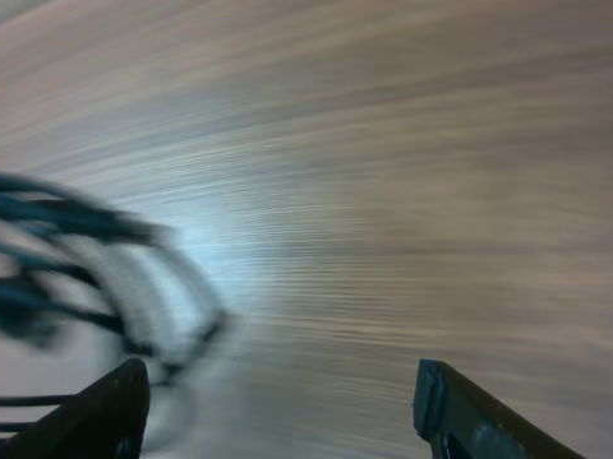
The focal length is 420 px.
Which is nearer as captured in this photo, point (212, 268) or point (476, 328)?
point (476, 328)

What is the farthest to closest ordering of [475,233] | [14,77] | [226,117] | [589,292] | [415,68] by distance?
[14,77] → [226,117] → [415,68] → [475,233] → [589,292]

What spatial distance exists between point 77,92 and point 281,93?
25.0cm

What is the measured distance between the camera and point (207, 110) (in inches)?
13.23

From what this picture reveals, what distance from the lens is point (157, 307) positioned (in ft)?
1.00

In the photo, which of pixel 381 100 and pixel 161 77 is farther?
pixel 161 77

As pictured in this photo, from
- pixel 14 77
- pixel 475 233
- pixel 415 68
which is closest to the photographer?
pixel 475 233

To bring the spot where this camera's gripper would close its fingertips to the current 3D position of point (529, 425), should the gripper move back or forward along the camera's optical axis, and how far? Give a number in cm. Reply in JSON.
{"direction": "back", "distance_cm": 2.8}

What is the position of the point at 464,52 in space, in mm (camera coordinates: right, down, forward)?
(97, -110, 260)

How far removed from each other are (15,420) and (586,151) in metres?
0.46

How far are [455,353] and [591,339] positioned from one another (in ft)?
0.20

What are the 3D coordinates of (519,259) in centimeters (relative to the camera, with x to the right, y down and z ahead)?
(11.0, 1.6, 21.9)

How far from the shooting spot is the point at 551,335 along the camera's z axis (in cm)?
20.5

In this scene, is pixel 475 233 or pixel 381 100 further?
pixel 381 100

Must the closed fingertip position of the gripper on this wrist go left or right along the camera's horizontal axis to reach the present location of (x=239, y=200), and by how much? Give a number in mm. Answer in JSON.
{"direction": "left", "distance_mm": 45}

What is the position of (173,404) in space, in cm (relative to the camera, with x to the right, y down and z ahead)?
(-9.2, 12.1, 28.0)

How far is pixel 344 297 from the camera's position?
0.824 ft

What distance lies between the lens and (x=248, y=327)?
0.27 metres

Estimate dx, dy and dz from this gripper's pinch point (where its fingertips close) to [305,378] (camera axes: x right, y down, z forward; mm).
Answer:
(4, 54, 153)

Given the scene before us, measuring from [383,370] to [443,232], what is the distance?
0.08 metres

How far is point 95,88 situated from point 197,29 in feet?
0.42

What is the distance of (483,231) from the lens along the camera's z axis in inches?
9.03

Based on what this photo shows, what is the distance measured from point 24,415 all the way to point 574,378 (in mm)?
396

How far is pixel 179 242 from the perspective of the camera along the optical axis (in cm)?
31.3

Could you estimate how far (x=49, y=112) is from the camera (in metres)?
0.43

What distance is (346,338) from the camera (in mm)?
244

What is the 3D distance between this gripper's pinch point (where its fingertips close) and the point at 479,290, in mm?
160
